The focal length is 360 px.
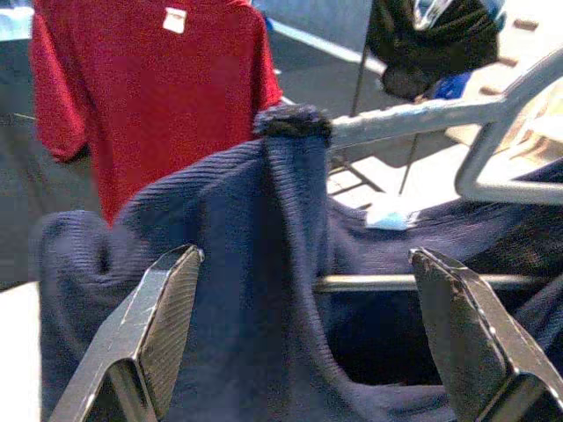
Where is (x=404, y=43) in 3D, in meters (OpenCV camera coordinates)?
(0.289, -0.403, 0.872)

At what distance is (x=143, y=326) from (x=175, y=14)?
542mm

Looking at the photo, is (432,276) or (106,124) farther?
(106,124)

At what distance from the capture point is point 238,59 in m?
0.54

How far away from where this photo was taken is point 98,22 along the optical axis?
52.0cm

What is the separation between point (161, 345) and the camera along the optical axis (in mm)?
76

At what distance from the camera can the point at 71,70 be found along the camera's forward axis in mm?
602

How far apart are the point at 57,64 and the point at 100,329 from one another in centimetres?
68.0

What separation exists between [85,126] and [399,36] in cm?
74.0

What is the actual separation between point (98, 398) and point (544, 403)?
0.08m

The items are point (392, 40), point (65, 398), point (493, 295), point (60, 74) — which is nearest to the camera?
point (65, 398)

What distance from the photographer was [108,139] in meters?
0.67

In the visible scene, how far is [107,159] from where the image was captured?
28.13 inches

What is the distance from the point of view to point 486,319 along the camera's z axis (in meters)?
0.07

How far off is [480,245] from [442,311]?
10.7 cm

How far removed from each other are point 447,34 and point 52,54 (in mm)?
797

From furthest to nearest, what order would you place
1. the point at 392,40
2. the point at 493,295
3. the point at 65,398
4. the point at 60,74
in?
1. the point at 392,40
2. the point at 60,74
3. the point at 493,295
4. the point at 65,398

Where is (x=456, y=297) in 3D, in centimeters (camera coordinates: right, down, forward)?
(4.0, 2.1, 8.3)

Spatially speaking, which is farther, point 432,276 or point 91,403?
point 432,276

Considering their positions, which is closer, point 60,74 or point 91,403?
point 91,403

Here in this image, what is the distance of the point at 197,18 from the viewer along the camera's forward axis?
50.8 cm

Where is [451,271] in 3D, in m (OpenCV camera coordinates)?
(0.042, 0.016, 0.090)

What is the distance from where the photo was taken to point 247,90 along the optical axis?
1.852ft
